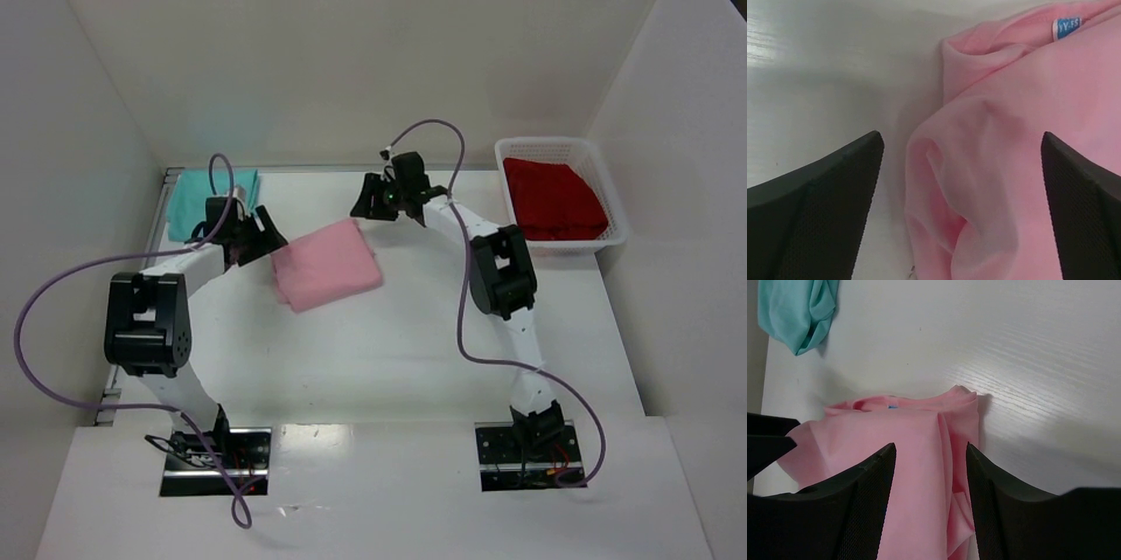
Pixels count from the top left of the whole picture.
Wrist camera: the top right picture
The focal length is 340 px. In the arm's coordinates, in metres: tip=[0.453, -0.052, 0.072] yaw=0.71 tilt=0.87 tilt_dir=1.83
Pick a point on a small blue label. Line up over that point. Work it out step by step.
Small blue label: at (1066, 28)
Where the gripper would land: (943, 130)
Gap right in the image: about 0.101 m
Gap up in the image: about 0.056 m
Image right, in the arm's axes = (cos(yaw), sin(yaw)) = (cos(0.71), sin(0.71)) = (0.758, 0.652)
Image up, in the arm's axes = (-sin(yaw), cos(yaw)) = (-0.652, 0.758)
Move = gap right * image right + gap up * image up = 0.101 * (0.758, 0.652) + 0.056 * (-0.652, 0.758) = (0.040, 0.108) m
Goal = tip + move = (0.453, -0.052) + (0.040, 0.108) = (0.493, 0.056) m
Distance to move = sqrt(0.040^2 + 0.108^2) = 0.115 m
Lined up to begin with (within 0.02 m)? 0.115 >= 0.02, so no
